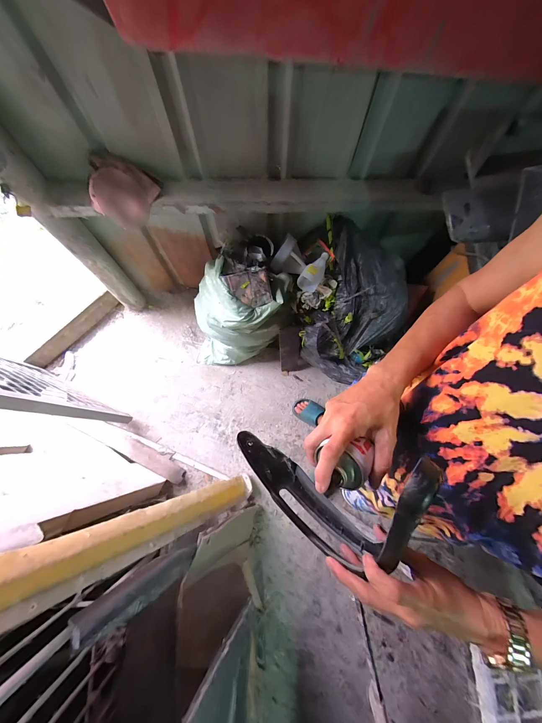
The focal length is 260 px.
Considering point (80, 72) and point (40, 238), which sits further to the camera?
point (40, 238)

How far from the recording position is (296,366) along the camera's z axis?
1496 mm

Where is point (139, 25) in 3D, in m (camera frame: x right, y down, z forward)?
(-0.255, -0.652, 0.509)

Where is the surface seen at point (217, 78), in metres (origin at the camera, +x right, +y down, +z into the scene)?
(-0.124, -0.653, 0.606)

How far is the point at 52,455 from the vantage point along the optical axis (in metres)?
1.03

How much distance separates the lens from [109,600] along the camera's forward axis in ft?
2.13

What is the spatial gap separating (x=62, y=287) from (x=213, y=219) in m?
1.04

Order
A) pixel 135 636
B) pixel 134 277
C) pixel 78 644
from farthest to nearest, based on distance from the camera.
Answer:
pixel 134 277 → pixel 135 636 → pixel 78 644

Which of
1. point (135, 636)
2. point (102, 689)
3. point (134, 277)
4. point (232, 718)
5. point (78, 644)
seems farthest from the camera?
point (134, 277)

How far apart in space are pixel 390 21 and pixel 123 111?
0.64m

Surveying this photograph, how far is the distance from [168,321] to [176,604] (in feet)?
4.24

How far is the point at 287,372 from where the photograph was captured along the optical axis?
1496mm

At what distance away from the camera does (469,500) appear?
0.985ft

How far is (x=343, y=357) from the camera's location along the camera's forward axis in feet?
3.89

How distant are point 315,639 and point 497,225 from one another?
5.576 ft

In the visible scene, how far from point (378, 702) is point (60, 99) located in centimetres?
208.0

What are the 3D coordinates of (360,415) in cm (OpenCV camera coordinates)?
(10.4, 6.3, 30.5)

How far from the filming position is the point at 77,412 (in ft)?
3.13

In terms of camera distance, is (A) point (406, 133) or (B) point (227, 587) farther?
(B) point (227, 587)

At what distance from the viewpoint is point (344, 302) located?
110.1 cm

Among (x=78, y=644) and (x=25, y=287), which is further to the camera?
(x=25, y=287)

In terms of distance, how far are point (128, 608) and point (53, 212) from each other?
3.887 ft

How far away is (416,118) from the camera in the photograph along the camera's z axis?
716mm
